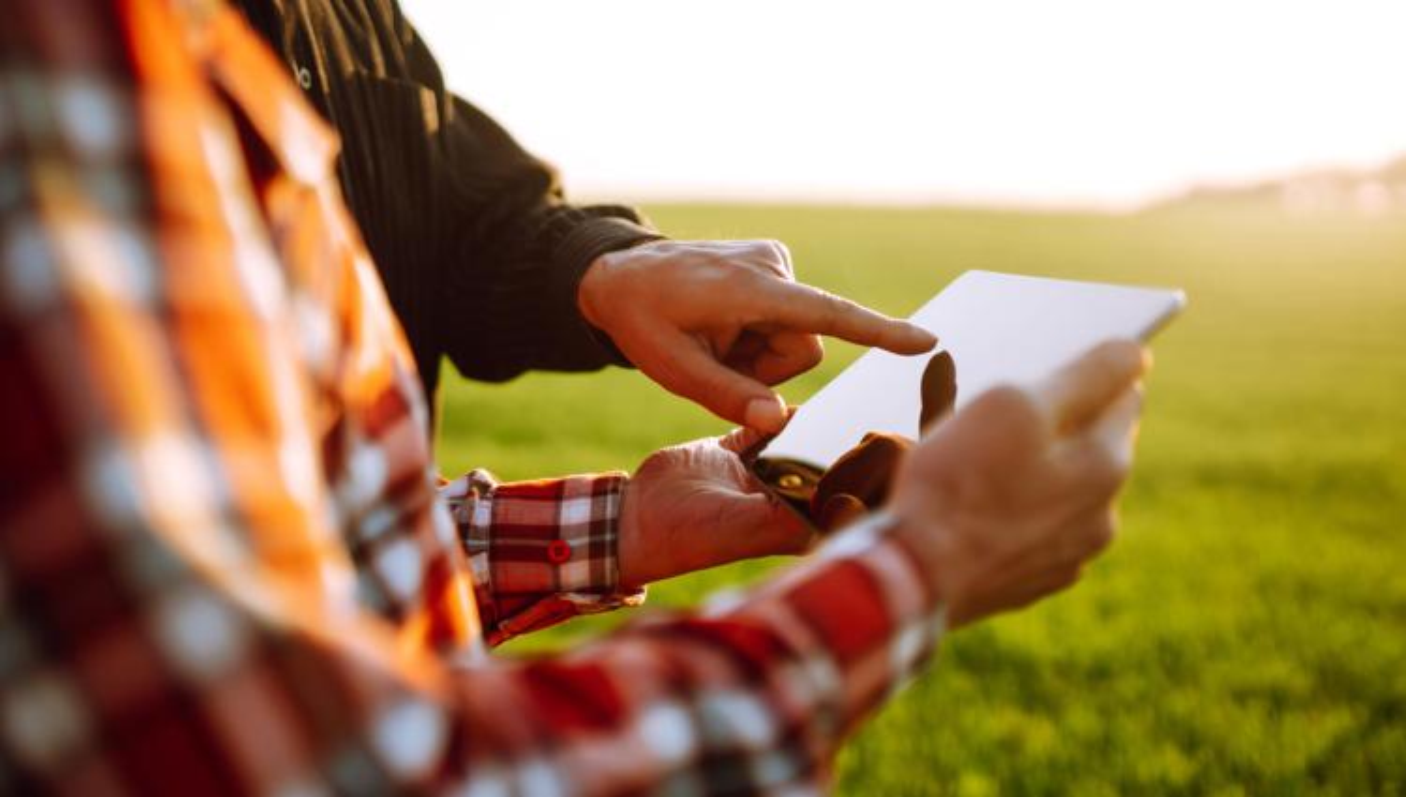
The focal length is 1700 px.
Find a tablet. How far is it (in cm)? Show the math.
Location: (975, 347)
Opposite edges: (758, 456), (1178, 291)
Size in the image = √((1178 - 758)² + (456 - 291)²) = 451 px
Actual size ≈ 22.9 cm
Depth = focal length · actual size / size in the image = 1700 · 22.9 / 451 = 86.3 cm
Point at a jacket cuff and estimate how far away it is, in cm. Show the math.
Location: (582, 261)
Opposite edges: (583, 332), (602, 216)
Size in the image = √((602 - 583)² + (332 - 216)²) = 118 px
Actual size ≈ 7.0 cm
Depth = focal length · actual size / size in the image = 1700 · 7.0 / 118 = 100.8 cm
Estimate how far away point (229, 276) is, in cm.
52.0
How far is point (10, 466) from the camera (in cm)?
49.3
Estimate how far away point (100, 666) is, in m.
0.50
